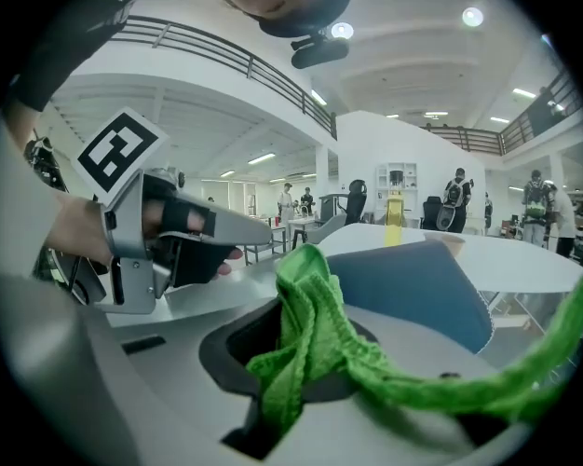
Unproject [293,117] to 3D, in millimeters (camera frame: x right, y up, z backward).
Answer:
(40, 2103, -2129)

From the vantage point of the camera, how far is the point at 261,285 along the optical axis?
1447 millimetres

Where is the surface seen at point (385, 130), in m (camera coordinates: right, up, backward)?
(2.323, 2.541, -2.605)

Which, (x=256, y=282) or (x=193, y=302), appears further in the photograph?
(x=256, y=282)

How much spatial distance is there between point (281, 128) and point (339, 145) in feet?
6.790

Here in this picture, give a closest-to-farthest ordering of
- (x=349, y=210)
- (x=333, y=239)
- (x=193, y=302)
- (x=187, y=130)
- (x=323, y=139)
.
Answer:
(x=333, y=239)
(x=193, y=302)
(x=349, y=210)
(x=187, y=130)
(x=323, y=139)

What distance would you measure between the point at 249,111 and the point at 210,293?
2.491m

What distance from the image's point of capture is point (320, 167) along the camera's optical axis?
3.149 m

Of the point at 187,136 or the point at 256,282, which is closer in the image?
the point at 256,282

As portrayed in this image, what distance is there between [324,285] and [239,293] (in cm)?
143.9

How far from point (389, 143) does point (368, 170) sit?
872 millimetres

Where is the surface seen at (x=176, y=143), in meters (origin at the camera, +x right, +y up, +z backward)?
(-2.872, 2.194, -2.542)

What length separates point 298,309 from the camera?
0.098 m

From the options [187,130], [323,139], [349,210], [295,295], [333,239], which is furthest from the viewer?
[323,139]

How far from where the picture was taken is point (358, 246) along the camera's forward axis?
391mm

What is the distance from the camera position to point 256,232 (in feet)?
0.443

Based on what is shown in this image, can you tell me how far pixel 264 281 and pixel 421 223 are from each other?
3332mm

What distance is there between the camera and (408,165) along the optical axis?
7.989ft

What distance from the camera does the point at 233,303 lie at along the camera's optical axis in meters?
1.143

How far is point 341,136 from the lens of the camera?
3.387 meters

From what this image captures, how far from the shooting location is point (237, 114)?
1.966 meters

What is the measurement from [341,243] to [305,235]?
78.9cm

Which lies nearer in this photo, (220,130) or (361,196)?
(361,196)
